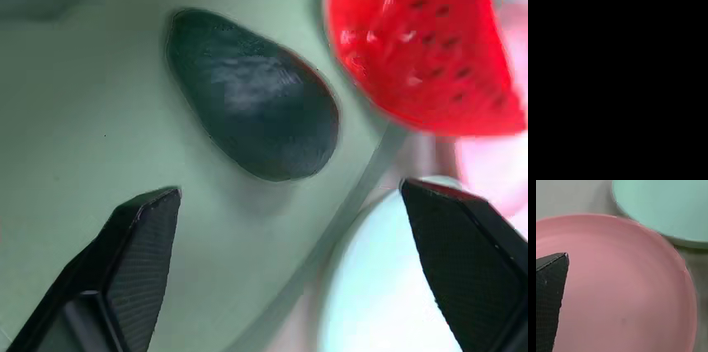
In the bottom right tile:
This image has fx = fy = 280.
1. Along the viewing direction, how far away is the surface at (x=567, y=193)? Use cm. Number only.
32.4
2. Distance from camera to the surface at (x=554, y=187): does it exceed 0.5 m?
No
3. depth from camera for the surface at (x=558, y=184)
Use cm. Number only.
34.1
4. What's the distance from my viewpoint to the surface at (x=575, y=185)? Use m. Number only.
0.334
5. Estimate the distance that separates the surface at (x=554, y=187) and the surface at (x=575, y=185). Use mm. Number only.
26
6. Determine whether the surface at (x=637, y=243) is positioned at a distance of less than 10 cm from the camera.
No
